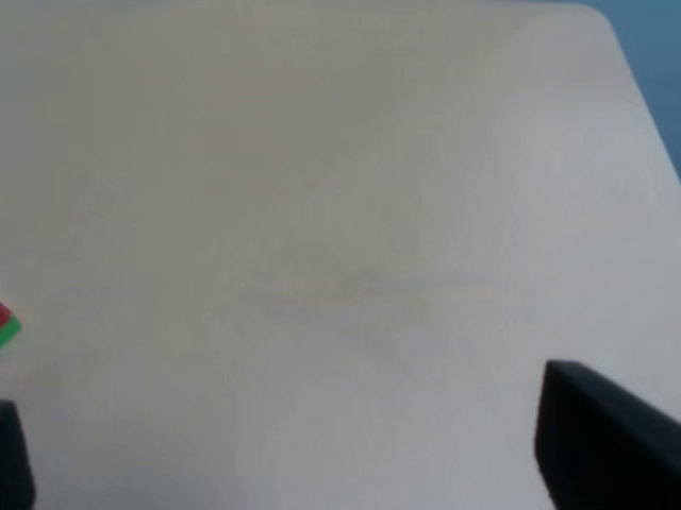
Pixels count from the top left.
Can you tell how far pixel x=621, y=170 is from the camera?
Roughly 18.8 inches.
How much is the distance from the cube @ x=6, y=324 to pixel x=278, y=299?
Roughly 6.2 inches in a straight line.
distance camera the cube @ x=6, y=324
I'd estimate 15.1 inches.
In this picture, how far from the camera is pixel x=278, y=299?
The camera is 16.2 inches from pixel x=278, y=299.
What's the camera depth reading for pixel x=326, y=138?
19.3 inches from the camera.
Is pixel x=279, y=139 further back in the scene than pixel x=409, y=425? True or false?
true
